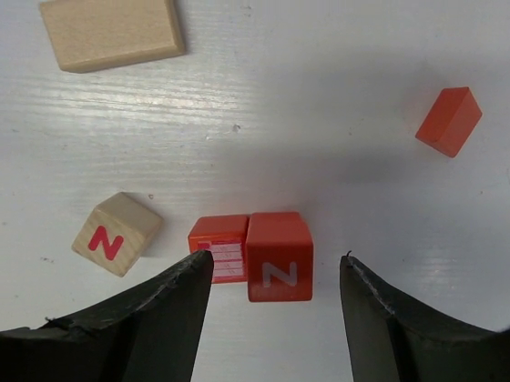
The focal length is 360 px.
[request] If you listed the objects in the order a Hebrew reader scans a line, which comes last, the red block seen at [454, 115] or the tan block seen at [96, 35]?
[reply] the tan block
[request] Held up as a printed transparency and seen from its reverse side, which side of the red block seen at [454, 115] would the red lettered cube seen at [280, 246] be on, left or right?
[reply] right
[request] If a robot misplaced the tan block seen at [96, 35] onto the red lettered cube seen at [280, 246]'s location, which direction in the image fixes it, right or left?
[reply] left
